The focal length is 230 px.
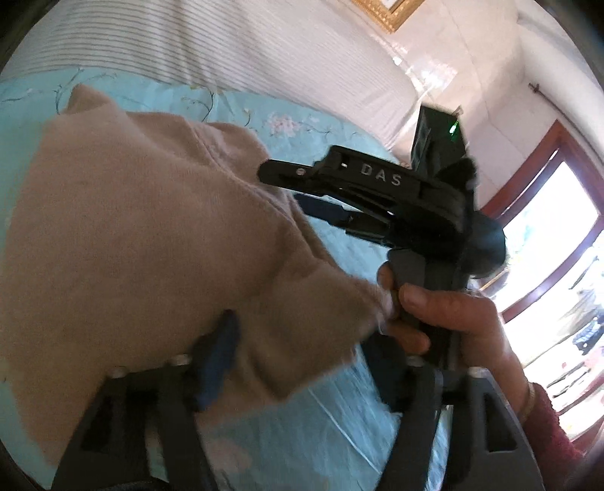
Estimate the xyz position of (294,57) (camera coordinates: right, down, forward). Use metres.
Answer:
(-0.009, -0.451, 0.400)

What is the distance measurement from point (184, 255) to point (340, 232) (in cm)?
25.0

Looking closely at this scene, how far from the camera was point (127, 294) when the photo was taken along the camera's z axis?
0.079 metres

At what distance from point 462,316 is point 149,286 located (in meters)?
0.154

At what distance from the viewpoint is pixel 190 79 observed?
325mm

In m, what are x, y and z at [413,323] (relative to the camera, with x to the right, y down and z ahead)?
(0.075, 0.045, 0.135)

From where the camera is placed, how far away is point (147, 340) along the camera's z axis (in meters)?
0.078

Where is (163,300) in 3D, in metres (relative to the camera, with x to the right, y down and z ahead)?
(-0.058, 0.020, 0.088)

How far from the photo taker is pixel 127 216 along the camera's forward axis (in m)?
0.088

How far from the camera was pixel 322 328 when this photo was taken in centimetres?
9.9

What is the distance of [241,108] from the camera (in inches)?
14.39

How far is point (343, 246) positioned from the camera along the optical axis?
0.306 m

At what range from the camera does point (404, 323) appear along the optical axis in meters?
0.139

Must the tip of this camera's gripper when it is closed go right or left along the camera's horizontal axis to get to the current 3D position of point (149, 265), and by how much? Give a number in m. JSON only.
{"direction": "left", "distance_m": 0.065}

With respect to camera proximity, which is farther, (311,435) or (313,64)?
(313,64)

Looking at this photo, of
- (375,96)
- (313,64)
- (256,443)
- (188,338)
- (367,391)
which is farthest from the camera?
(375,96)

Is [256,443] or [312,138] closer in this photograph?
[256,443]

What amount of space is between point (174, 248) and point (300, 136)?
404 mm

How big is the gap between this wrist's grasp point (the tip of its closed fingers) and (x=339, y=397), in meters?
0.111

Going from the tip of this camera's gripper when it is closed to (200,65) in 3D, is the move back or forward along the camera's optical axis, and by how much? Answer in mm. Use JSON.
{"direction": "forward", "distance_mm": 185}

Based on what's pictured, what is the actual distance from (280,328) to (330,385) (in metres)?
0.119

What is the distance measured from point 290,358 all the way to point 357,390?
140 mm

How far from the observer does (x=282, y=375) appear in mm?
94

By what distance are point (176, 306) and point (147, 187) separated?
6.3cm

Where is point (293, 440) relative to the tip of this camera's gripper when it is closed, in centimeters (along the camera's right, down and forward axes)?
(-0.3, 10.7, 0.6)

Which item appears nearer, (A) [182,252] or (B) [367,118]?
(A) [182,252]

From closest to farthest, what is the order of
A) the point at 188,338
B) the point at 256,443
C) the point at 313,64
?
the point at 188,338 → the point at 256,443 → the point at 313,64
